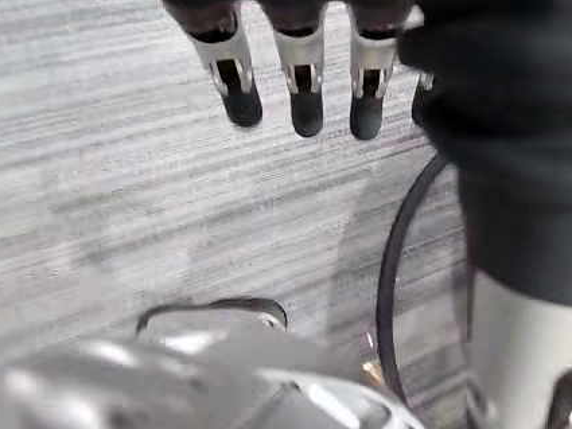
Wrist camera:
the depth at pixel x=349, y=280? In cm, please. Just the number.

62.2

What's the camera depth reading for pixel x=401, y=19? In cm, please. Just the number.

10.5

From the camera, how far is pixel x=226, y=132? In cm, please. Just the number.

57.4

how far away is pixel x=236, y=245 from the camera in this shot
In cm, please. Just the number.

60.6

